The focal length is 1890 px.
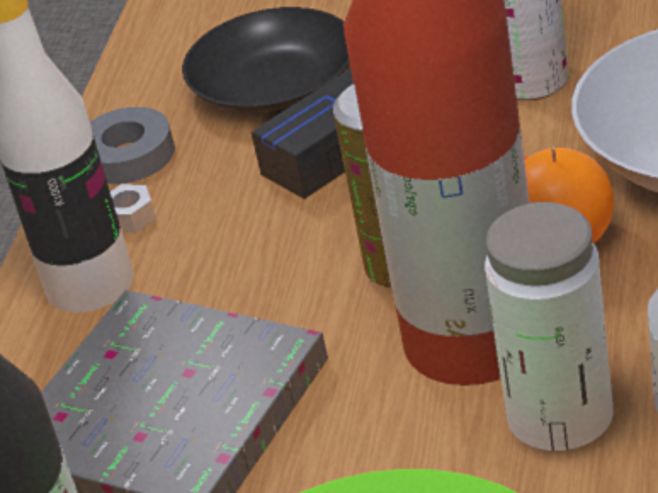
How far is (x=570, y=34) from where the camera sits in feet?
4.593

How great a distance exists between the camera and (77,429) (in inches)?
43.98

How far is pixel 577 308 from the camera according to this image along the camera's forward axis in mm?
1002

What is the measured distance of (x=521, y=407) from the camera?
1.053 m

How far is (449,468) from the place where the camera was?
3.525ft

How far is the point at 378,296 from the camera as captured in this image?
1202 millimetres

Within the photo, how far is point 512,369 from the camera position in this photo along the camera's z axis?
3.406 ft

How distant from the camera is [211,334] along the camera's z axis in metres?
1.164

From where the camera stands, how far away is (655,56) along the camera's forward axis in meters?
1.297
